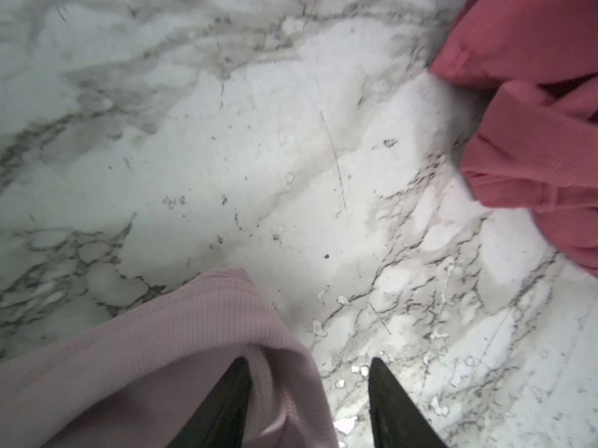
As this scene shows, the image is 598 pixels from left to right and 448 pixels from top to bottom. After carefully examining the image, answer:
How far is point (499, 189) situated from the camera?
0.435ft

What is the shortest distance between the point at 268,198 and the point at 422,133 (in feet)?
0.33

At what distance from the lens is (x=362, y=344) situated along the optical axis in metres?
0.13

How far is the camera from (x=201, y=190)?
125mm

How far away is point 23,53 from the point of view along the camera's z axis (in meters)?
0.12

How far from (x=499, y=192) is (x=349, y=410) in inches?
5.24

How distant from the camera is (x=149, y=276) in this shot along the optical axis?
116mm

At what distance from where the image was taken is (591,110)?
0.12 metres

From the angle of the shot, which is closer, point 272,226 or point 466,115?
point 272,226

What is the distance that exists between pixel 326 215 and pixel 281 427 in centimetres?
9.6

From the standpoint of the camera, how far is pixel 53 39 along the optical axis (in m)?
0.12

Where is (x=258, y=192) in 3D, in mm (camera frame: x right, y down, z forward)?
(-21, -15, 129)

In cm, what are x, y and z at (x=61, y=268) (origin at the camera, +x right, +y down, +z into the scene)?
(-10.3, 1.8, 11.1)

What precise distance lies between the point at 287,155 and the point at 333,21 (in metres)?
0.08

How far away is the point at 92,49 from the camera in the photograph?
12.4 cm

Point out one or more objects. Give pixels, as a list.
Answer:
- cloth [170,349]

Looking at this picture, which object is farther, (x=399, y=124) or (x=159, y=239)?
(x=399, y=124)
